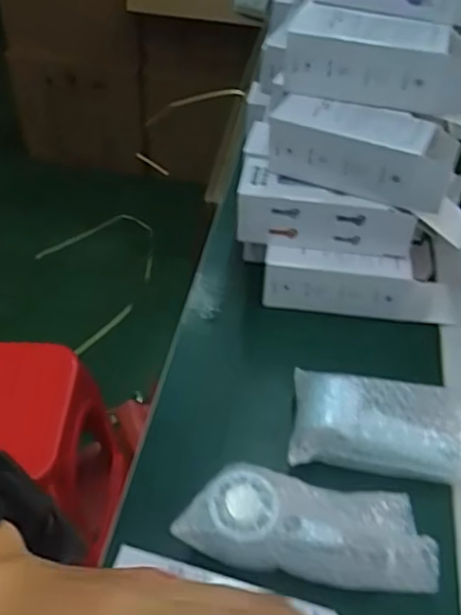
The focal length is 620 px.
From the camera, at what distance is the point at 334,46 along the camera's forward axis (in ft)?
2.024

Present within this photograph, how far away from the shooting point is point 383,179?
62.2 centimetres

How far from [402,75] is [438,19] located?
0.261ft

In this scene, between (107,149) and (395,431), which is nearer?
(395,431)

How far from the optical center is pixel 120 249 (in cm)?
190.7

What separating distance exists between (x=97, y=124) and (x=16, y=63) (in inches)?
12.52

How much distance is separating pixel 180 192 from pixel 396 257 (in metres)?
1.636

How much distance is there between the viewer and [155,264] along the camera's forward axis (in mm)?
1893

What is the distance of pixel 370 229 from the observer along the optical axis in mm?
665

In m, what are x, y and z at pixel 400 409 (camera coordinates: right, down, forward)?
(0.154, 0.093, 0.565)

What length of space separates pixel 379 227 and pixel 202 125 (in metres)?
1.383

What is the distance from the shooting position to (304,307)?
0.727 m

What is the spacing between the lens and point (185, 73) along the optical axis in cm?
181.9

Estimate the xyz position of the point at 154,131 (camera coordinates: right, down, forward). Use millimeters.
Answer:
(-260, -600, 2064)

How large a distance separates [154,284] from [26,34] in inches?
33.43

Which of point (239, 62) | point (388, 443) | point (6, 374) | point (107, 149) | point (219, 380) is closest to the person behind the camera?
point (388, 443)

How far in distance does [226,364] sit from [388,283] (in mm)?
231

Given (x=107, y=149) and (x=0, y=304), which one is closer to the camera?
(x=0, y=304)

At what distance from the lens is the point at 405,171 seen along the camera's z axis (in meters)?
0.608

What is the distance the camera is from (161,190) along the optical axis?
232.6 cm

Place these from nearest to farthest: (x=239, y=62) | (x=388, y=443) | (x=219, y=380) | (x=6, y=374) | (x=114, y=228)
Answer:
(x=388, y=443), (x=219, y=380), (x=6, y=374), (x=239, y=62), (x=114, y=228)

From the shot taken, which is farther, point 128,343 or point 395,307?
point 128,343

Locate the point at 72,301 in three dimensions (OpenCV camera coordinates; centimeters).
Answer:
(-46.2, -1.7, 180.0)
